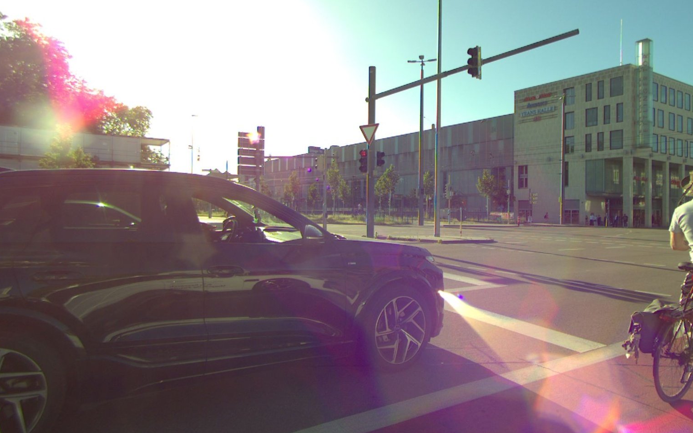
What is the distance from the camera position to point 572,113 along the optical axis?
214 feet

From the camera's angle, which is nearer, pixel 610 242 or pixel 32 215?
pixel 32 215

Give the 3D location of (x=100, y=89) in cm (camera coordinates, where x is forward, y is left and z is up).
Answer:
(6276, 3461, 1726)

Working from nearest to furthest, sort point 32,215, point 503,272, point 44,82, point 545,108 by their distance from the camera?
point 32,215 → point 503,272 → point 44,82 → point 545,108

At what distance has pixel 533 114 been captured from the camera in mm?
70373

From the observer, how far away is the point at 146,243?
2.97m

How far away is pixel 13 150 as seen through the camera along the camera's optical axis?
3954cm

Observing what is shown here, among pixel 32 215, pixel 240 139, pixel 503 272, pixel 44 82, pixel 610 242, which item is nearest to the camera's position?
pixel 32 215

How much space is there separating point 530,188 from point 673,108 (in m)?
24.6

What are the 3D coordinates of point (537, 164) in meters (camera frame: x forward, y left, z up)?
(69.88, -29.98, 7.87)

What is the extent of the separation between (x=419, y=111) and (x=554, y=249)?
28037 millimetres

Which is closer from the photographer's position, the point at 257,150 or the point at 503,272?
the point at 503,272

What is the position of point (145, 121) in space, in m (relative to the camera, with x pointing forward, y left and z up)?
(66.74, 30.09, 13.69)

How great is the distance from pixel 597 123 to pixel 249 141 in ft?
172

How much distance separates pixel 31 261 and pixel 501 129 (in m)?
79.5

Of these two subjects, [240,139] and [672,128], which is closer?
[240,139]

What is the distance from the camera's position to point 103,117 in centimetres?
6182

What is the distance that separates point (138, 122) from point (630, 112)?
6850cm

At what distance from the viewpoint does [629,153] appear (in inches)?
2361

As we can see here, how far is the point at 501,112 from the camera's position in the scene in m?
75.2

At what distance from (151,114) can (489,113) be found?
181ft

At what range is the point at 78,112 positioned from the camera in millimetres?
51790

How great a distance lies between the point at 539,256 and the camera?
12475 millimetres
